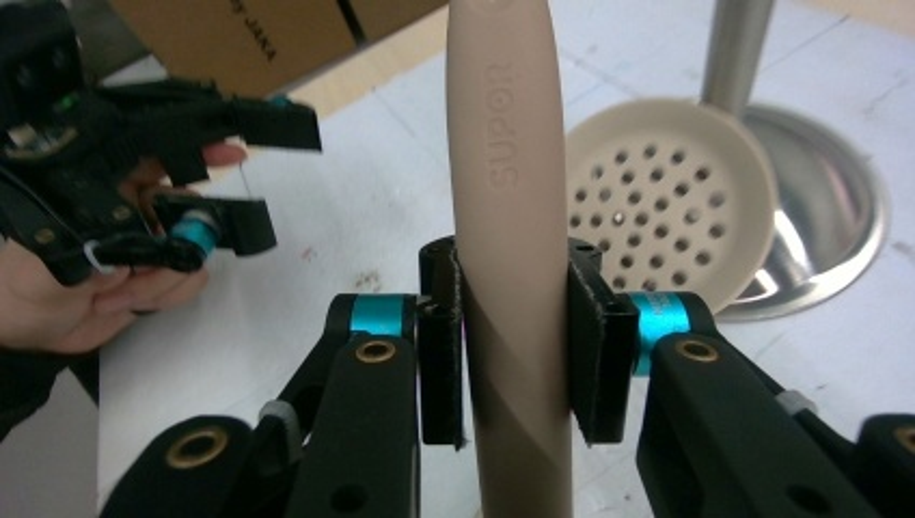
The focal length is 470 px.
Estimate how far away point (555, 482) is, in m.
0.09
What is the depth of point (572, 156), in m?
0.23
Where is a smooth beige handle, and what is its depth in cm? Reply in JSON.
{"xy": [506, 137], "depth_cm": 7.9}
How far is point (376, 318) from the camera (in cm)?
7.9
